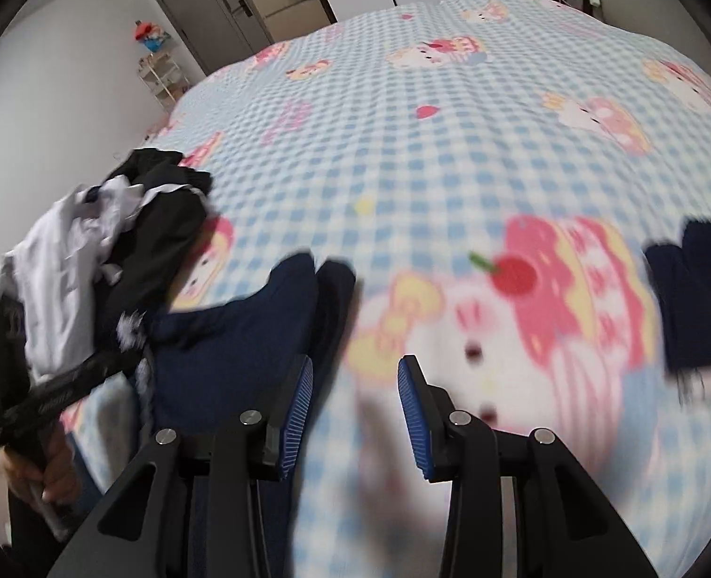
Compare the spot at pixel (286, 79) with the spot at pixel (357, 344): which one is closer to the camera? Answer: The spot at pixel (357, 344)
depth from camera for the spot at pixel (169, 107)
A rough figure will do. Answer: 178 centimetres
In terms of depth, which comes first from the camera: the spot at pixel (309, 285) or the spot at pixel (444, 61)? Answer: The spot at pixel (309, 285)
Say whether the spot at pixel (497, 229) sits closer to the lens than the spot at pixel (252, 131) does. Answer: Yes
